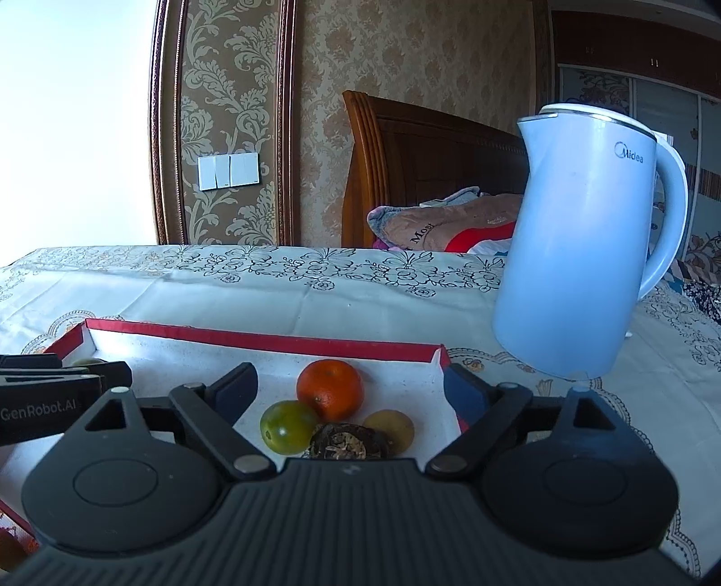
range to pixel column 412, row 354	24cm
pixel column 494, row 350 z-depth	29cm
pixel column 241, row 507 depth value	4cm
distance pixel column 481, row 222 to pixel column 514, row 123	140cm
